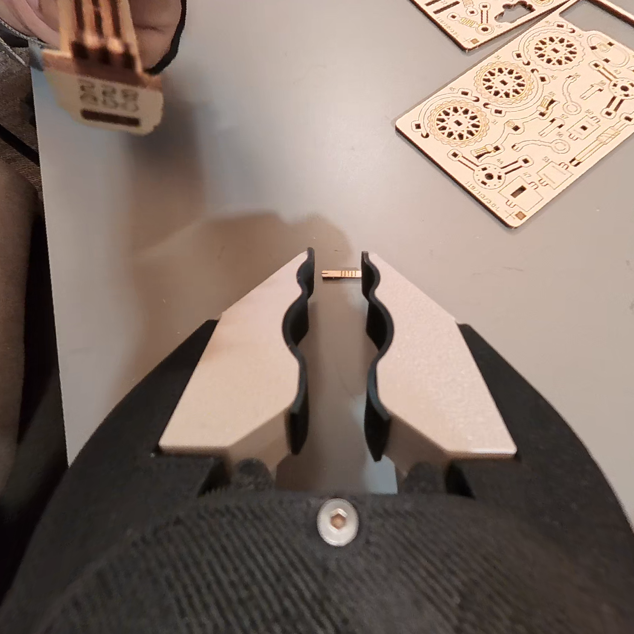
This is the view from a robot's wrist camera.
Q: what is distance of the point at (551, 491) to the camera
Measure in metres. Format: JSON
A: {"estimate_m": 0.058}
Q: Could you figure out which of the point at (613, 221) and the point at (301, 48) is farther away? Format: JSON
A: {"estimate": "point at (301, 48)"}
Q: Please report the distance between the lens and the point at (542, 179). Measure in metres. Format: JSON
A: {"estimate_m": 0.165}
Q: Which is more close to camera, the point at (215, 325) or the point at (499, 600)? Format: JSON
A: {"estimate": "point at (499, 600)"}
